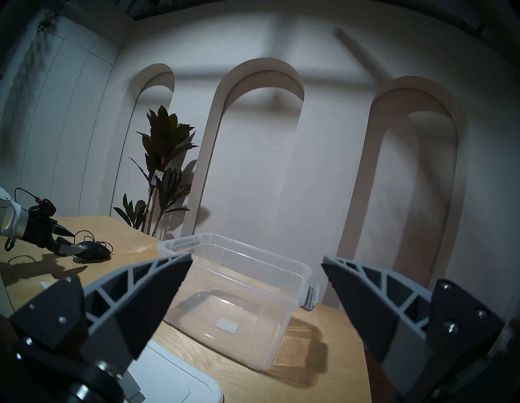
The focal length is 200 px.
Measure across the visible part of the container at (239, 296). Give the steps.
Physical span ≈ 23.3 cm
Opposite edges: (207, 344), (241, 243)
Span in pixels = sqrt((241 - 207)^2 + (344 - 243)^2) = 107 px
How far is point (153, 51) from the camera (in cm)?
201.5
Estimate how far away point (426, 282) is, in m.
1.306
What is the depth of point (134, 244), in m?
0.705
